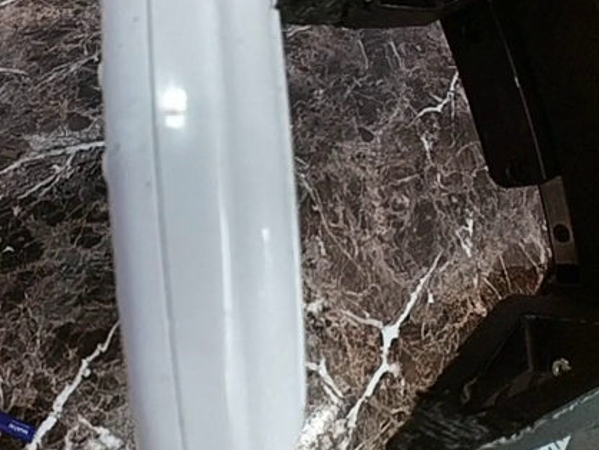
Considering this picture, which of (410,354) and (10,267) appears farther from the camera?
(410,354)

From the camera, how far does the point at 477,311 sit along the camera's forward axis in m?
0.421

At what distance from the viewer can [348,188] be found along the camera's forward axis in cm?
39.9

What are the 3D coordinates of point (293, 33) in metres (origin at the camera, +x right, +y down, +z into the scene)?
(-0.003, -0.183, 0.449)

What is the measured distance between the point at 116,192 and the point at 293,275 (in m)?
0.025

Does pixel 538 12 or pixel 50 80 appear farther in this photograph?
pixel 50 80

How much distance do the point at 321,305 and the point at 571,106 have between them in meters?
0.252

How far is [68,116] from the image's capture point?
300 mm

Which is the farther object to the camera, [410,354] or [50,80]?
[410,354]

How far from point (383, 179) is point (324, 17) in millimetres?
348

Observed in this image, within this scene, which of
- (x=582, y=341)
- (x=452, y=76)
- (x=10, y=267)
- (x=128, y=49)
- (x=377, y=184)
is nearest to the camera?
(x=128, y=49)

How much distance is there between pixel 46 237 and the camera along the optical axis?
264mm

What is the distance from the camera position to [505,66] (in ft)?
0.385

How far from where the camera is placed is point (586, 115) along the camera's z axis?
0.106 m

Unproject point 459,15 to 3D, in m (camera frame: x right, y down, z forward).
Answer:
(0.046, -0.057, 0.123)

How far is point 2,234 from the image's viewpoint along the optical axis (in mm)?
250

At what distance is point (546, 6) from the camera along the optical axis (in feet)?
0.341

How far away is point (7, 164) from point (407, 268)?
307mm

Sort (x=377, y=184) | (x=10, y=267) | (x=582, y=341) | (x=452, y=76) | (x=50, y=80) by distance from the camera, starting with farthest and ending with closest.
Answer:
(x=452, y=76) > (x=377, y=184) > (x=50, y=80) > (x=10, y=267) > (x=582, y=341)

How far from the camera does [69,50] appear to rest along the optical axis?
32.1 cm

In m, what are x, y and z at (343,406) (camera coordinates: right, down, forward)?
(0.032, 0.122, 0.317)

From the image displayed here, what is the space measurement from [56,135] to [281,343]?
289mm

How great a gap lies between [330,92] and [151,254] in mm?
410
